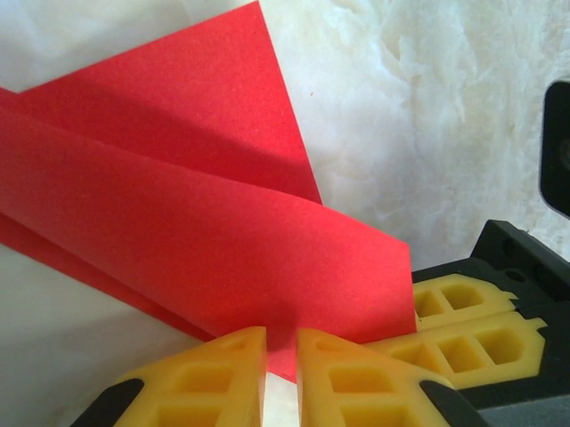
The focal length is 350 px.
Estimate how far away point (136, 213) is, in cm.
7.0
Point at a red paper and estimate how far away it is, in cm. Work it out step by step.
Position in the image: (234, 255)
Opposite edges: (167, 309), (225, 179)
Span in pixels = √((225 − 167)² + (309 − 179)²) = 142 px
Real span ≈ 3.2 cm
Distance = focal length × real span ÷ span in pixels = 350 × 3.2 ÷ 142 = 7.9 cm
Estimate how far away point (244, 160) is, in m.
0.09
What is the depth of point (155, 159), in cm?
7.6
